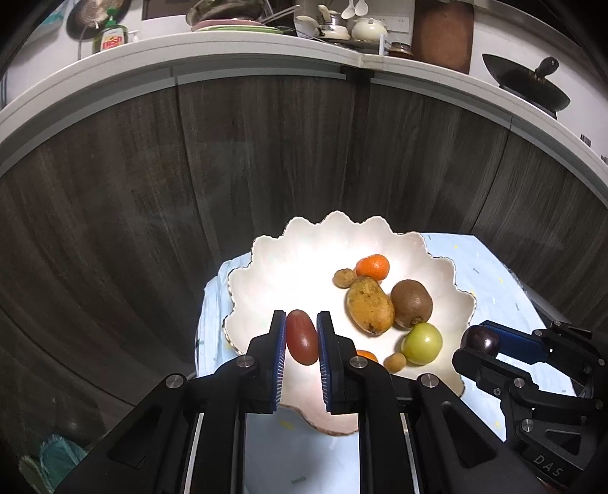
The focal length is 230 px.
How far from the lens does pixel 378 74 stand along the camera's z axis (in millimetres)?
404

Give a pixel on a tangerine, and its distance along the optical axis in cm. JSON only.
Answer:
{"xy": [372, 266], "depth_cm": 29.1}

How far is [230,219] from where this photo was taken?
0.417m

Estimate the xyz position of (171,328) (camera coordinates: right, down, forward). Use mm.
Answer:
(-274, 149, 425)

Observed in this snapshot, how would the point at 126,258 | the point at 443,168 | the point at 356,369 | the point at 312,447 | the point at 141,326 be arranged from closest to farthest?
1. the point at 356,369
2. the point at 312,447
3. the point at 126,258
4. the point at 141,326
5. the point at 443,168

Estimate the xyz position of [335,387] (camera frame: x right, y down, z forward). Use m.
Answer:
(0.012, 0.044, 0.070)

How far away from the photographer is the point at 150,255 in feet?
1.042

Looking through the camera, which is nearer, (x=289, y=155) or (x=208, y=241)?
(x=208, y=241)

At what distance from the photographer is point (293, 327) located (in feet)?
0.385

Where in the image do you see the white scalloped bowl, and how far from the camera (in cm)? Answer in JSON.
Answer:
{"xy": [266, 274], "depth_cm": 27.7}

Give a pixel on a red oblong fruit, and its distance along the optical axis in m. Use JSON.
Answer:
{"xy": [301, 336], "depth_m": 0.114}

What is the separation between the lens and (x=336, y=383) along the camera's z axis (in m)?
0.072

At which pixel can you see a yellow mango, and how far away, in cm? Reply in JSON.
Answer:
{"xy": [369, 305], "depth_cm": 25.1}

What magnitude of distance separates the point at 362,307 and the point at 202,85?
36.2 cm

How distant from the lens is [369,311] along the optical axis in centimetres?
24.7

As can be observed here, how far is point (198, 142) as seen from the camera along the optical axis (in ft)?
0.949

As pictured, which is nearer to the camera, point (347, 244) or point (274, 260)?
point (274, 260)

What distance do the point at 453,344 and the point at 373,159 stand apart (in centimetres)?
49.4

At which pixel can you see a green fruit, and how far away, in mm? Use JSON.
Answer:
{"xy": [422, 343], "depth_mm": 208}

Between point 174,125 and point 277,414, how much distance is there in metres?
0.373

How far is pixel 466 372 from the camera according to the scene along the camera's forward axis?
10.0cm

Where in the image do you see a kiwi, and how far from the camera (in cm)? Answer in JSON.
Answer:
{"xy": [411, 303], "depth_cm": 24.0}

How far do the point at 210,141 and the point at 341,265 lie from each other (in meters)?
0.272
